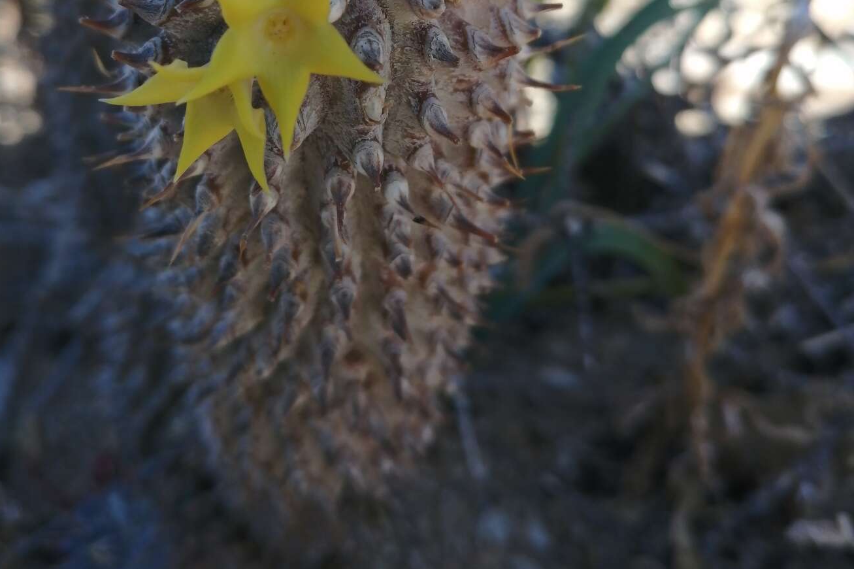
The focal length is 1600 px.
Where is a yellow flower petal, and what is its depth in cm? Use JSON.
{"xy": [204, 128], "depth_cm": 17.9}
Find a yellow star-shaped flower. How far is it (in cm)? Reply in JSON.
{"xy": [278, 46], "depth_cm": 17.5}
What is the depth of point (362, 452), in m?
0.245
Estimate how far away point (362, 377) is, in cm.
23.0
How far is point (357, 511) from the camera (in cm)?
26.6
